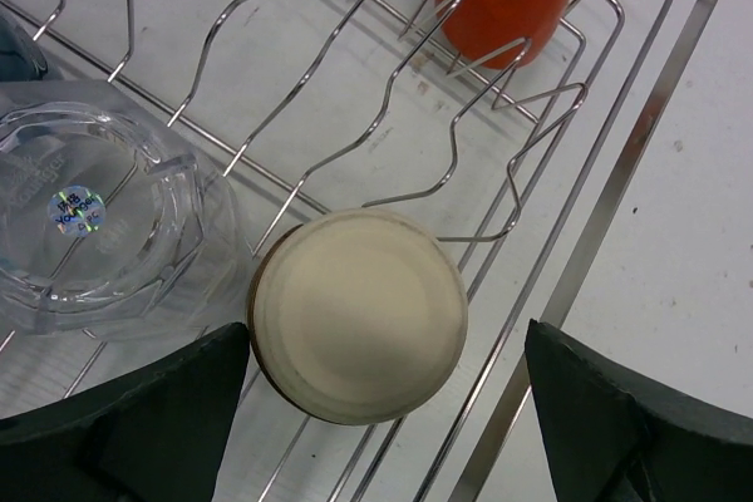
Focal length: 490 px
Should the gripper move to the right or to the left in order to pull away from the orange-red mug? Left.
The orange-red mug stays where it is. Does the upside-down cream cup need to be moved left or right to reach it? Right.
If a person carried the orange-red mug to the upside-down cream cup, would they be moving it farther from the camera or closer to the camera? Closer.
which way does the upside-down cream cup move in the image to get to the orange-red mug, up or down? Up.
